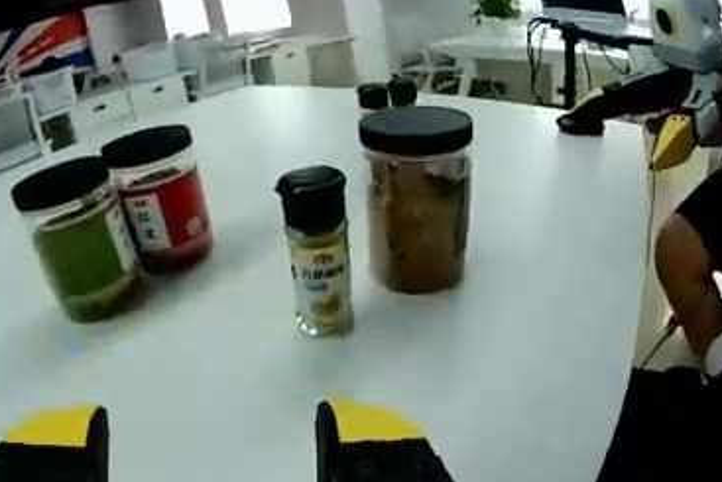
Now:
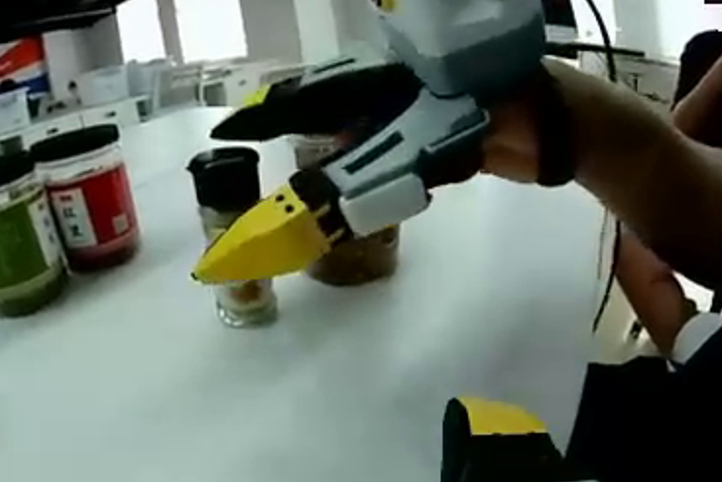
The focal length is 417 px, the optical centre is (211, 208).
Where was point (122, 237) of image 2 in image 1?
[196, 238]
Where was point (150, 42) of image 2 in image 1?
[193, 14]
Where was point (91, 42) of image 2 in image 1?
[133, 15]
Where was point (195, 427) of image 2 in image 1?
[283, 437]
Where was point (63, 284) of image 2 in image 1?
[137, 285]
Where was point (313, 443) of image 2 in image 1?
hidden
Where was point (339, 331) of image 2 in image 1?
[412, 341]
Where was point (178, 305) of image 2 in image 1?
[256, 312]
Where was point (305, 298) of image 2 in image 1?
[380, 306]
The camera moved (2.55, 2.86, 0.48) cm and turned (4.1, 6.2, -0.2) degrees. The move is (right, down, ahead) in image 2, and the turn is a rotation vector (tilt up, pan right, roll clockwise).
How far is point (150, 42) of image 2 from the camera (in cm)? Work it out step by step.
Same point in image 1: (193, 14)
Lens distortion: too large to triangulate
Depth by eye: about 596.7 cm
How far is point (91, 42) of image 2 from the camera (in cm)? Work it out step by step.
Same point in image 1: (133, 15)
Lens distortion: too large to triangulate
Depth by eye: about 640.8 cm
